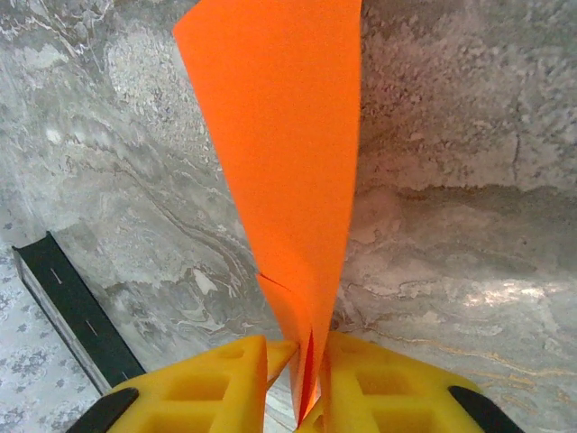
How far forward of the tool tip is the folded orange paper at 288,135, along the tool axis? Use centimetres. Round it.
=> 4 centimetres.
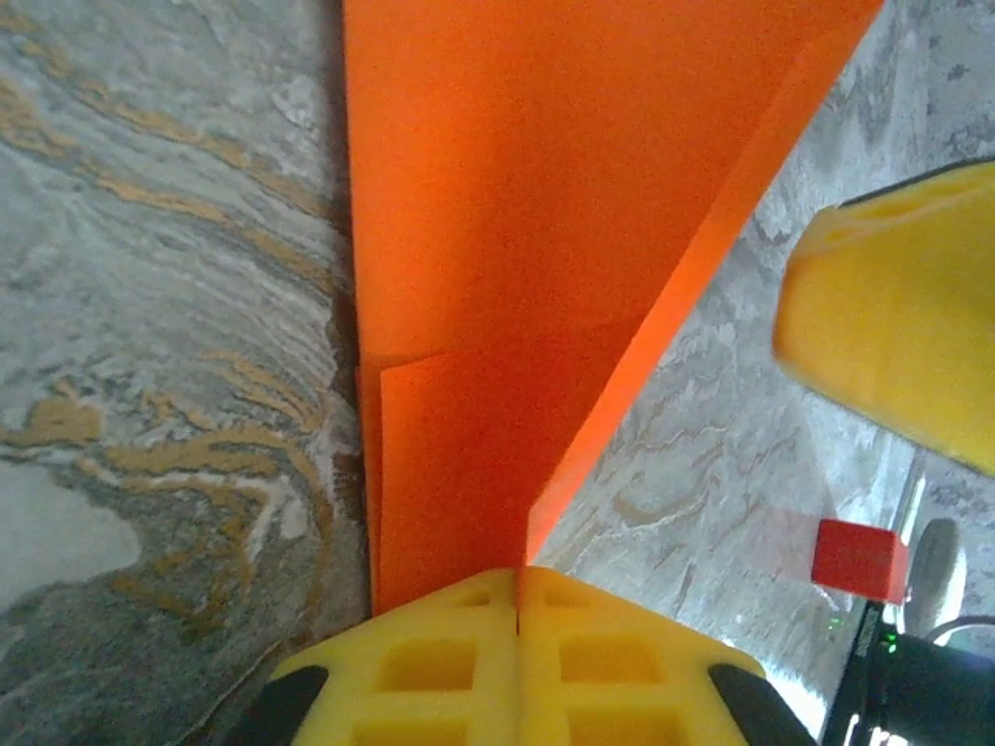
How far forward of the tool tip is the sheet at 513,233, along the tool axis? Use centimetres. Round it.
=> 1 centimetre.
